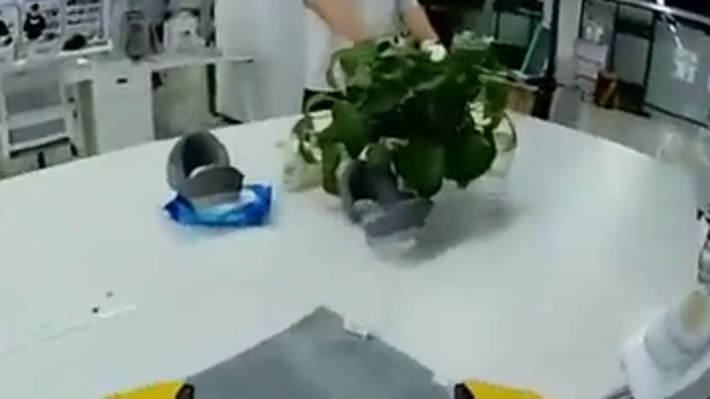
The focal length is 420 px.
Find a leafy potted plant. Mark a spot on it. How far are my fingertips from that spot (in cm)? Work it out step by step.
Where the fingertips would meet: at (333, 357), depth: about 12.4 cm
Leafy potted plant: at (417, 113), depth: about 60.8 cm
Forward = object depth - fingertip depth = 60.8 - 12.4 = 48.4 cm
Right of the fingertips: about 11.6 cm
Down from the fingertips: about -17.6 cm
Straight-line distance = sqrt(forward^2 + right^2 + down^2) = sqrt(48.4^2 + 11.6^2 + (-17.6)^2) = 52.8 cm
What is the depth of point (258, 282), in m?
0.519
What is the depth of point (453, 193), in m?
0.823
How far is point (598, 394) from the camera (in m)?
0.349
